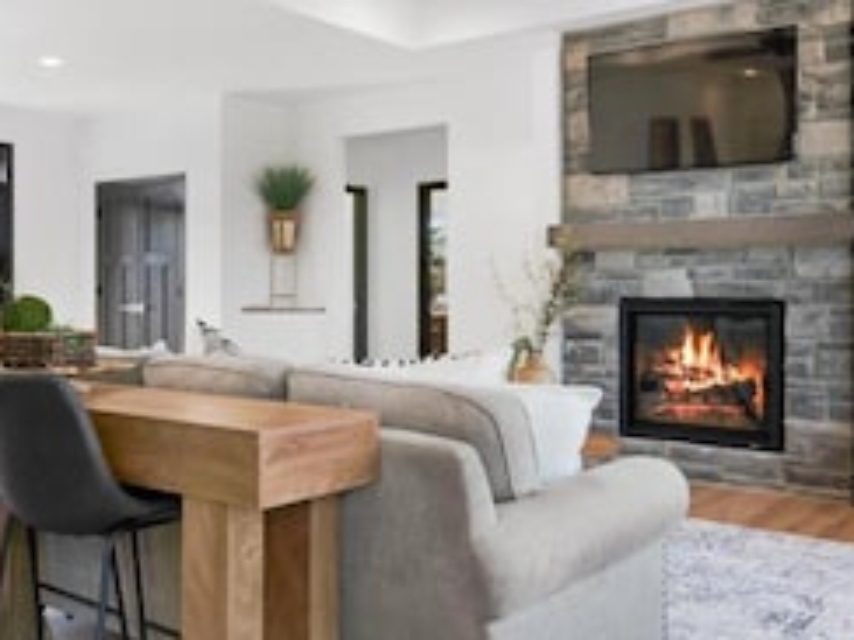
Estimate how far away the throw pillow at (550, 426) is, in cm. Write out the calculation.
Edges: (554, 383), (554, 482)
Physical size ≈ 25.9 cm
Size in the image = 482 - 383 = 99 px
Focal length ≈ 1030 px
Depth = focal length · physical size / size in the image = 1030 · 25.9 / 99 = 269.5 cm
